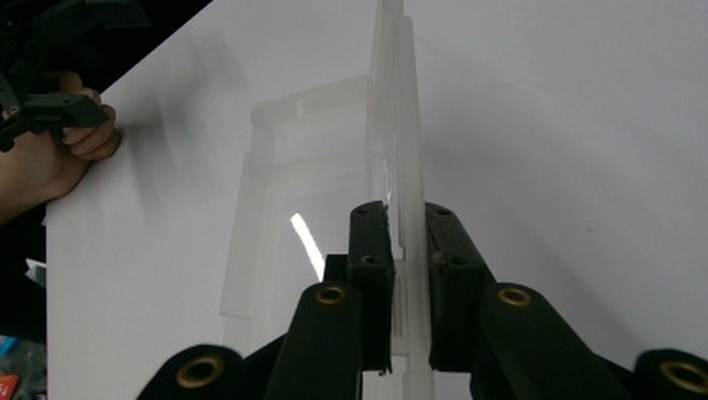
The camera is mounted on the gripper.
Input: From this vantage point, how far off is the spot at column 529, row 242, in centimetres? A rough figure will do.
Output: About 19 centimetres.
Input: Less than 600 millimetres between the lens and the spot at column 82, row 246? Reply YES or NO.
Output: YES
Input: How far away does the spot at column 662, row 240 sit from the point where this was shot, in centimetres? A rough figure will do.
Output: The depth is 16 centimetres.
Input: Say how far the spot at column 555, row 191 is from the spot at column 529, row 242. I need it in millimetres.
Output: About 30 millimetres, straight-line.
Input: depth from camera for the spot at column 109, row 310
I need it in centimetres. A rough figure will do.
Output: Roughly 28 centimetres from the viewpoint.
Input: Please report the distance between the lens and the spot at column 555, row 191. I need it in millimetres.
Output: Maybe 191 millimetres.
